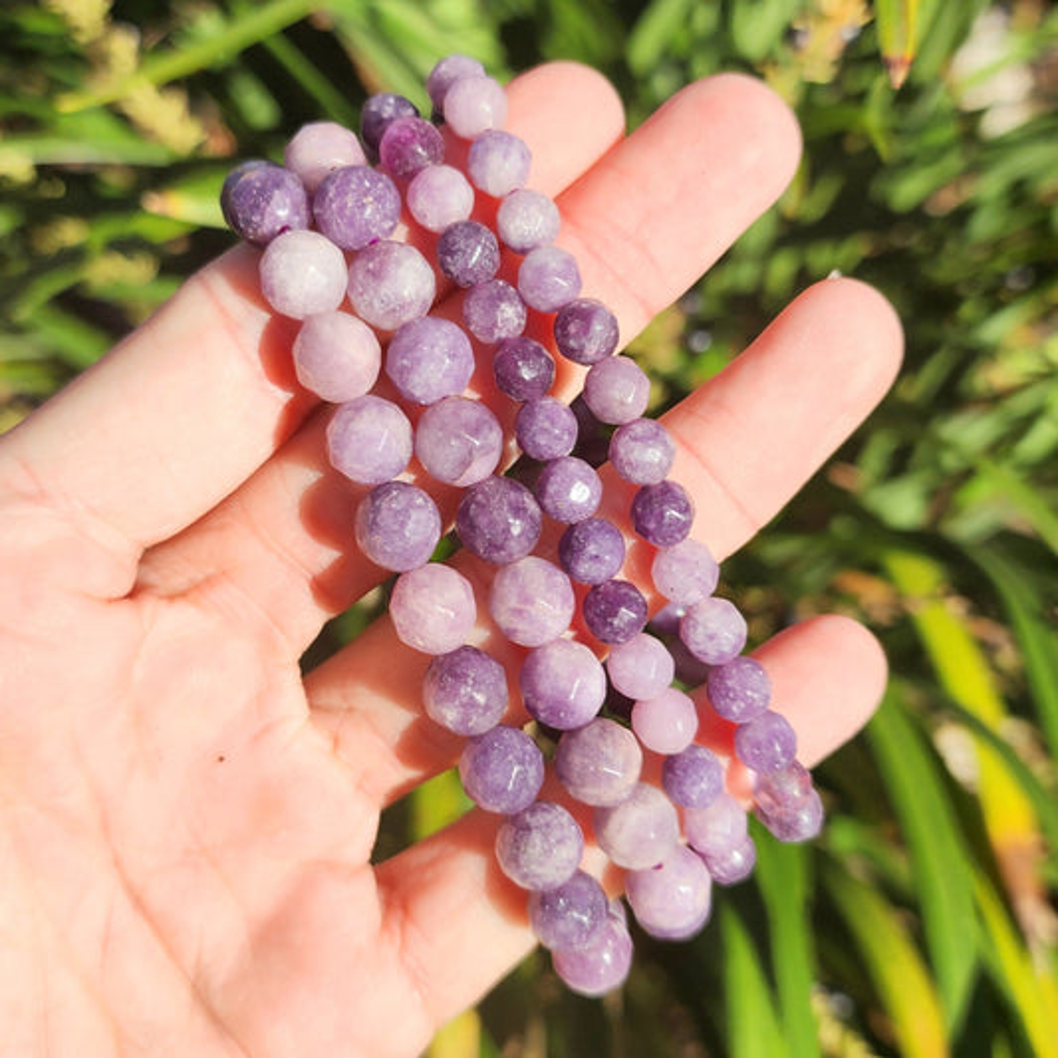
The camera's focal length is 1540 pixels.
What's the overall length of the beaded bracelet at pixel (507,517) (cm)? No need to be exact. 8
